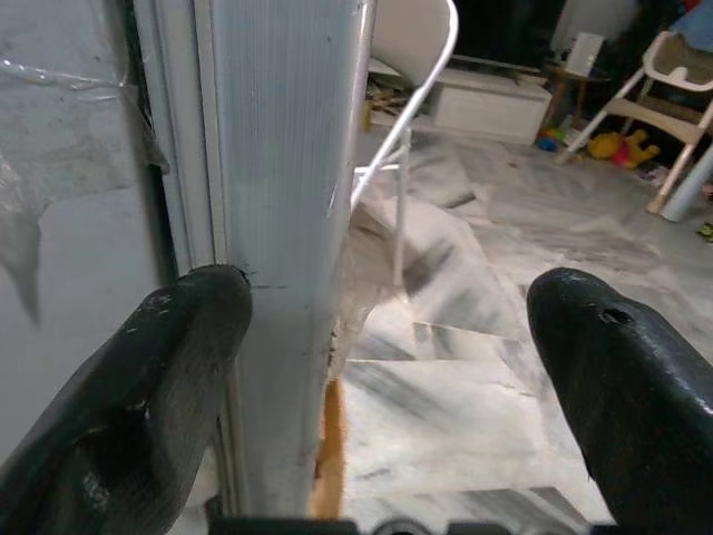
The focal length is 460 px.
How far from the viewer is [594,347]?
7.6cm

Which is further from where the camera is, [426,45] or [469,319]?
[469,319]

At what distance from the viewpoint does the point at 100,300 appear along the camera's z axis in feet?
0.38

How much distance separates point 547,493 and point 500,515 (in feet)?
0.39

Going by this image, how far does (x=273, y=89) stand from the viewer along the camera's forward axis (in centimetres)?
9.0

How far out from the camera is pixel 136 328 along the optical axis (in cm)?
7.0

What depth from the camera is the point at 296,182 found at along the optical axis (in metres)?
0.10

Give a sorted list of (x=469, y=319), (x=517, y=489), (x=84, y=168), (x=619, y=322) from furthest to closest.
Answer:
(x=469, y=319), (x=517, y=489), (x=84, y=168), (x=619, y=322)

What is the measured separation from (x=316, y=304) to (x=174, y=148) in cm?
5.3

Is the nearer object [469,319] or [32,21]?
[32,21]

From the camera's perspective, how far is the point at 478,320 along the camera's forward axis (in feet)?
4.12

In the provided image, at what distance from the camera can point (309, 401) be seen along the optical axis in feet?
0.51

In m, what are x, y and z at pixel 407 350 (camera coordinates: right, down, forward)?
(0.118, 0.208, 1.123)

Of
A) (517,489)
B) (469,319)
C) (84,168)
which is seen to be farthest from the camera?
(469,319)

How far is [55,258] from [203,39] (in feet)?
0.21

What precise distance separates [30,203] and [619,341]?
119 mm

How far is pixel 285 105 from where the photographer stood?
0.09 metres

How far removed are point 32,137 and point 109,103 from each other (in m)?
0.02

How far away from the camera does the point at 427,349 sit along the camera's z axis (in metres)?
1.14

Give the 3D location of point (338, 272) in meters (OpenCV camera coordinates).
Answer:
(-0.006, 0.002, 0.124)

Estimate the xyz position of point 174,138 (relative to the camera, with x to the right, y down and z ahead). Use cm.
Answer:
(-3.9, -2.7, 9.4)

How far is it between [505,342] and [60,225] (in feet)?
3.96

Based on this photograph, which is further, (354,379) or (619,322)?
(354,379)
